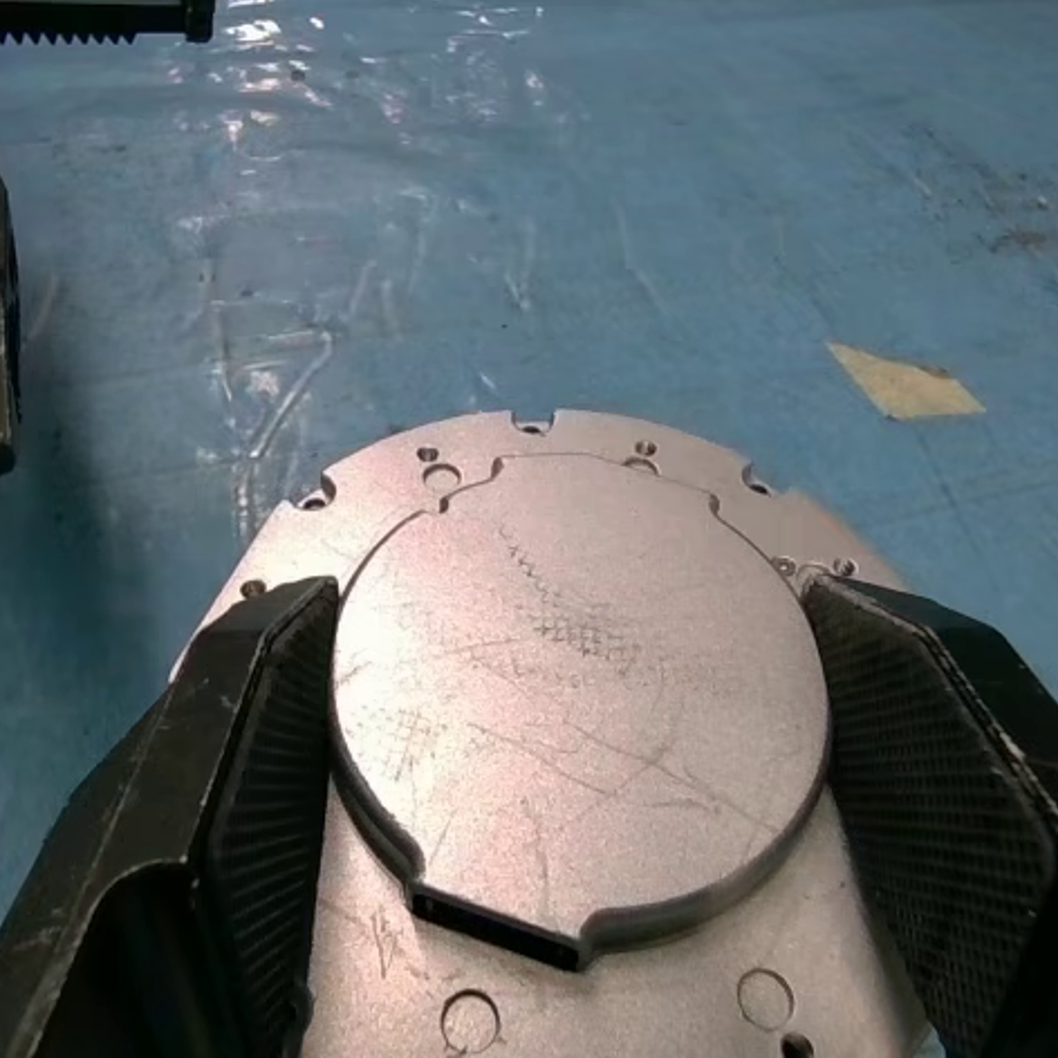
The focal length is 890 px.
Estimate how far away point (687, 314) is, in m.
0.21
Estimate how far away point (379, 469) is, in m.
0.12
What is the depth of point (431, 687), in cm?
9.3
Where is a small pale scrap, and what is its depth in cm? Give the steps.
Pixel: (908, 391)
Opposite edges: (852, 377), (983, 410)
Apparent size = √((983 − 852)² + (410 − 377)²) = 135 px
Physical size ≈ 2.9 cm
Depth = focal length × physical size / apparent size = 890 × 2.9 / 135 = 19.1 cm
